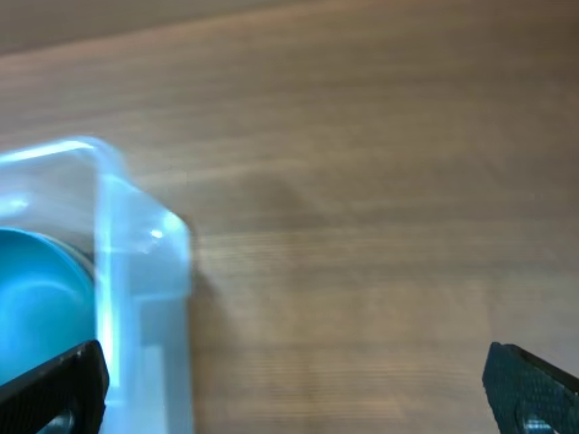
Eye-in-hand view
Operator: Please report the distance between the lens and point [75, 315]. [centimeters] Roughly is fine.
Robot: I'd estimate 34cm.
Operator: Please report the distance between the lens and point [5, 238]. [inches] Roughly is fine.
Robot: Approximately 12in.
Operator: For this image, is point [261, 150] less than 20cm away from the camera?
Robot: no
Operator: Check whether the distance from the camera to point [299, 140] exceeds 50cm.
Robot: no
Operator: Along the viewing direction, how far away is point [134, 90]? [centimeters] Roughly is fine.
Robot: Around 42cm.
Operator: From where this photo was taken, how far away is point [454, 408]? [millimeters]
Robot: 293mm or so.
